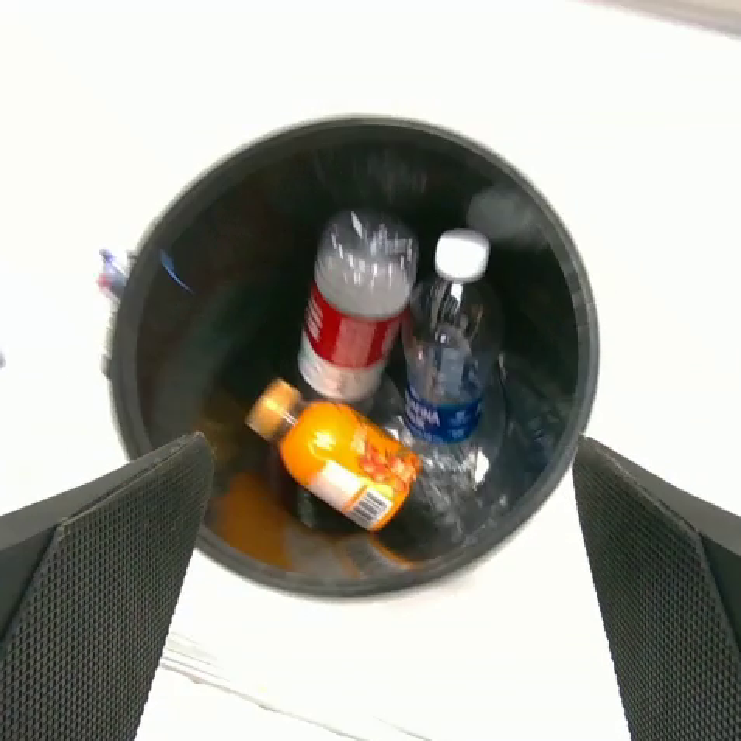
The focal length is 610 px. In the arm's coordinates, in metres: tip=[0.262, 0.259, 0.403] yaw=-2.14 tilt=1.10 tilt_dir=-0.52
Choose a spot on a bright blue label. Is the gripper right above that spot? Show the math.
Bright blue label: pixel (441, 426)
Going straight down, the gripper lands at: (449, 492)
Error right in the picture ≈ -0.004 m
Error up in the picture ≈ 0.046 m
Picture right, in the arm's axes = (cos(yaw), sin(yaw)) = (cos(-2.14), sin(-2.14)) = (-0.539, -0.842)
Picture up, in the arm's axes = (-sin(yaw), cos(yaw)) = (0.842, -0.539)
Move = error right × picture right + error up × picture up = -0.004 × (-0.539, -0.842) + 0.046 × (0.842, -0.539) = (0.041, -0.021) m
Goal = tip + move = (0.262, 0.259) + (0.041, -0.021) = (0.303, 0.238) m
Length of the move = √(0.041² + (-0.021)²) = 0.046 m
Lined up (within 0.02 m)? 0.046 ≥ 0.02, so no
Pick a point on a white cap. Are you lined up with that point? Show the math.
White cap: pixel (463, 249)
Going straight down, the gripper lands at: (449, 492)
Error right in the picture ≈ 0.014 m
Error up in the picture ≈ 0.138 m
Picture right, in the arm's axes = (cos(yaw), sin(yaw)) = (cos(-2.14), sin(-2.14)) = (-0.539, -0.842)
Picture up, in the arm's axes = (-sin(yaw), cos(yaw)) = (0.842, -0.539)
Move = error right × picture right + error up × picture up = 0.014 × (-0.539, -0.842) + 0.138 × (0.842, -0.539) = (0.109, -0.086) m
Goal = tip + move = (0.262, 0.259) + (0.109, -0.086) = (0.371, 0.173) m
Length of the move = √(0.109² + (-0.086)²) = 0.139 m
Lined up (within 0.02 m)? 0.139 ≥ 0.02, so no
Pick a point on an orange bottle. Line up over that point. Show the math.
Orange bottle: pixel (345, 459)
Going straight down, the gripper lands at: (449, 492)
Error right in the picture ≈ -0.071 m
Error up in the picture ≈ 0.021 m
Picture right, in the arm's axes = (cos(yaw), sin(yaw)) = (cos(-2.14), sin(-2.14)) = (-0.539, -0.842)
Picture up, in the arm's axes = (-sin(yaw), cos(yaw)) = (0.842, -0.539)
Move = error right × picture right + error up × picture up = -0.071 × (-0.539, -0.842) + 0.021 × (0.842, -0.539) = (0.056, 0.048) m
Goal = tip + move = (0.262, 0.259) + (0.056, 0.048) = (0.318, 0.307) m
Length of the move = √(0.056² + 0.048²) = 0.074 m
Already lined up (within 0.02 m)? 0.074 ≥ 0.02, so no
